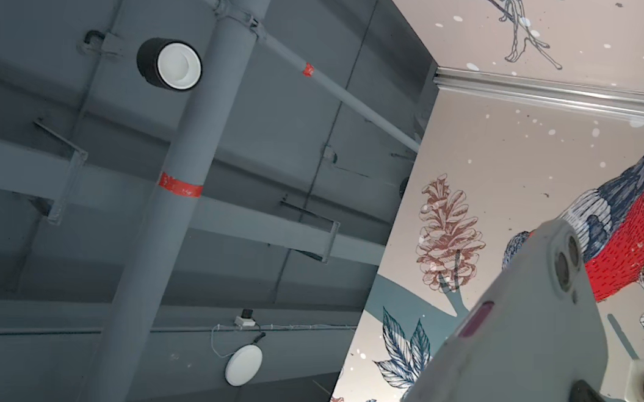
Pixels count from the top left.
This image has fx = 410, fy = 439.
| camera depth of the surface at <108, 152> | 250cm |
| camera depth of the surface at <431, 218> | 89cm |
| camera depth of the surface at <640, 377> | 21cm |
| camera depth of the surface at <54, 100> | 229cm |
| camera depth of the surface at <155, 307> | 193cm |
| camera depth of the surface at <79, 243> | 250cm |
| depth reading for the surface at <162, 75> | 162cm |
